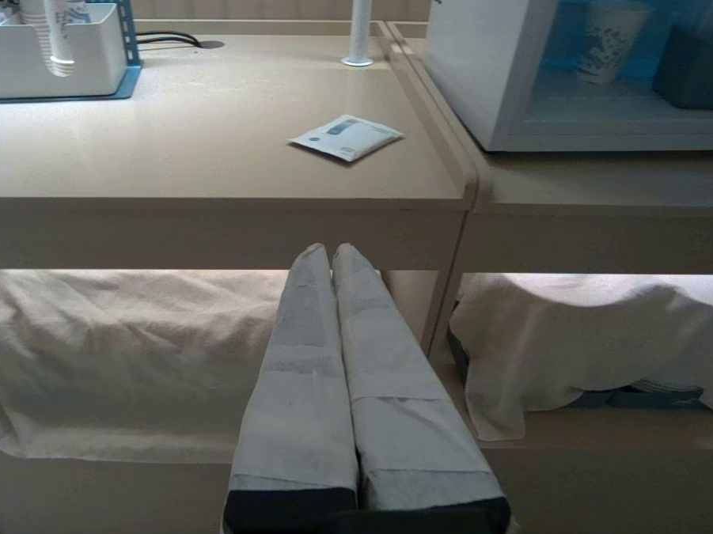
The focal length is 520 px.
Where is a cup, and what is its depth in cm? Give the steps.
Location: (611, 54)
Endpoints: (585, 27), (630, 50)
Apparent span = √((630 - 585)² + (50 - 27)²) = 51 px
Actual span ≈ 6.3 cm
Distance = focal length · actual span / apparent span = 520 · 6.3 / 51 = 64.2 cm
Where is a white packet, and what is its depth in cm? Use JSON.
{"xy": [350, 137], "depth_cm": 65.9}
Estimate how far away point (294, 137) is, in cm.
67.0
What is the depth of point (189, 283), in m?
0.90
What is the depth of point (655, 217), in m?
0.56
